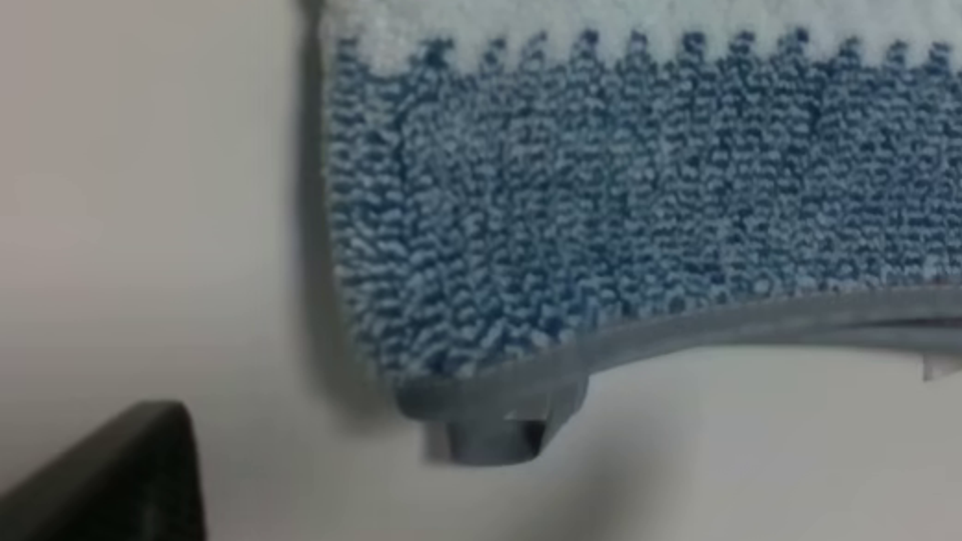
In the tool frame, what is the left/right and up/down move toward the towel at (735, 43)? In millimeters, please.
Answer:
right by 18 millimetres / up by 32 millimetres
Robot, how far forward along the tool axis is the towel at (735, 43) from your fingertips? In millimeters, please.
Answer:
60 millimetres
